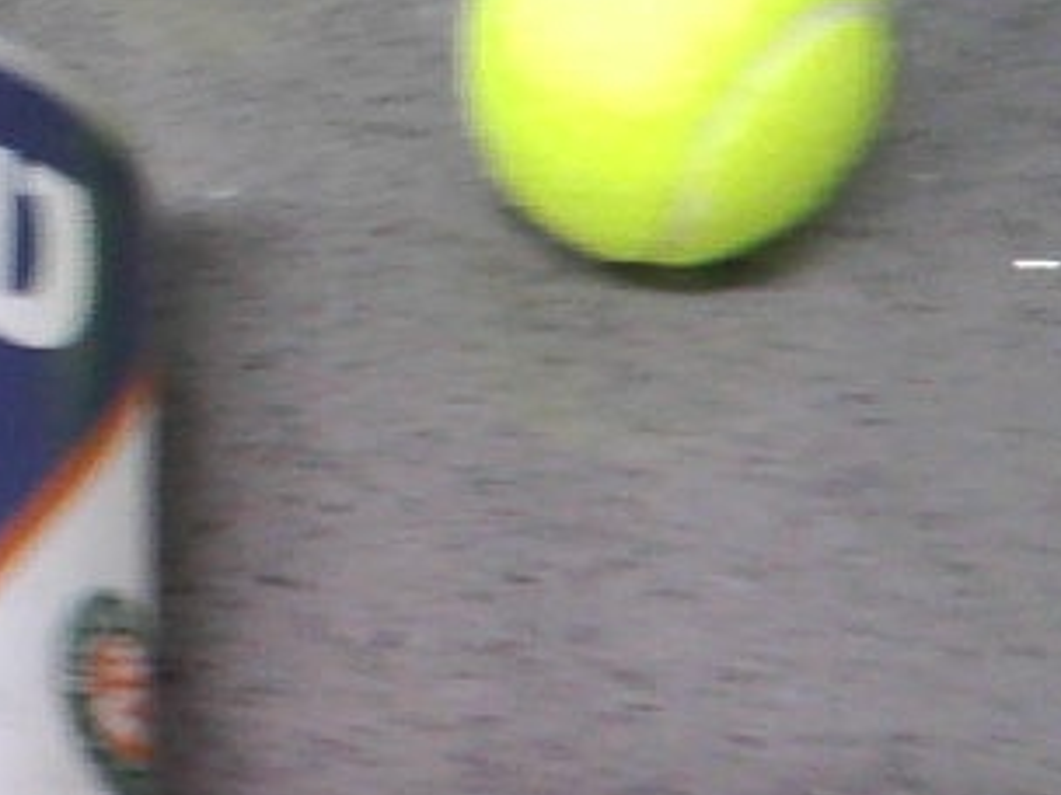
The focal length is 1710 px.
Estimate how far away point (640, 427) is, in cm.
29.9
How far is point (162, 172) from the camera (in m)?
0.324
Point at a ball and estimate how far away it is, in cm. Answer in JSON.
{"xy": [675, 5], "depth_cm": 26.0}
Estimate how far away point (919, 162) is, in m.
0.321
